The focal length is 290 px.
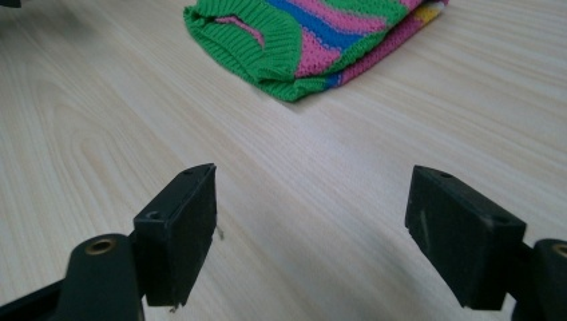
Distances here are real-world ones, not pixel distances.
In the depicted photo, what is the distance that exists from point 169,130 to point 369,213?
4.91 inches

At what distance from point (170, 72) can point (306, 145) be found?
4.73 inches

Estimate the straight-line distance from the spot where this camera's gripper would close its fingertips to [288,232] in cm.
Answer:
3.1

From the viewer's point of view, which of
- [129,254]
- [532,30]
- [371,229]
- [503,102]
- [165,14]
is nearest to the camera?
[129,254]

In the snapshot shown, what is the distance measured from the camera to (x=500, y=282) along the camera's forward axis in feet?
0.212

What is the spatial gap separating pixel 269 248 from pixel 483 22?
0.188 metres

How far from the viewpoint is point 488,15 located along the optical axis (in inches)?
7.14

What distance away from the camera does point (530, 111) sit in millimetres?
141

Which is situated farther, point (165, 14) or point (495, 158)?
point (165, 14)

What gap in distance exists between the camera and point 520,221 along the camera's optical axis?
0.205 ft

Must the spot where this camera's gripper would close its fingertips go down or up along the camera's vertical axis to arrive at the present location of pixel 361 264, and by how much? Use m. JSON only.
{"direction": "down", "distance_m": 0.035}

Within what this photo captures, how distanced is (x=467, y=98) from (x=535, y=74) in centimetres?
3.8

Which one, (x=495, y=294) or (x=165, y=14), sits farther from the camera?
(x=165, y=14)

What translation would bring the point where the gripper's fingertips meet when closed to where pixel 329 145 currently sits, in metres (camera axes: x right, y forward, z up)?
(0.015, 0.038, 0.014)

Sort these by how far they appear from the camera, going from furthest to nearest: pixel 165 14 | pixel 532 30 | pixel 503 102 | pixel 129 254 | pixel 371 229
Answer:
pixel 165 14, pixel 532 30, pixel 503 102, pixel 371 229, pixel 129 254

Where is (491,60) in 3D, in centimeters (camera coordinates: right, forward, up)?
(11.7, 16.2, 5.6)

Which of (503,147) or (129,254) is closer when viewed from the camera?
(129,254)

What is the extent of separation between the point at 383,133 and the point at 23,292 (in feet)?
0.623

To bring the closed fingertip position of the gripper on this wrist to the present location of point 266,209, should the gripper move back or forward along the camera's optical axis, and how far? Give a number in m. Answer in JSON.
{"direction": "forward", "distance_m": 0.025}

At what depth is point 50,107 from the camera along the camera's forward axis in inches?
8.27

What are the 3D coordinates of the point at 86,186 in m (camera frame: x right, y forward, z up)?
(-0.112, 0.164, -0.015)

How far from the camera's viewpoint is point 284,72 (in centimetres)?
16.6

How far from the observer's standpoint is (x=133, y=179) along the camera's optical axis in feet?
0.527

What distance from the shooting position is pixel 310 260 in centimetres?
12.1

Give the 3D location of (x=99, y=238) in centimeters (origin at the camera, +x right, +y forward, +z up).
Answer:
(-4.1, 6.4, -1.7)

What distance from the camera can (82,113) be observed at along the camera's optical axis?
0.656ft
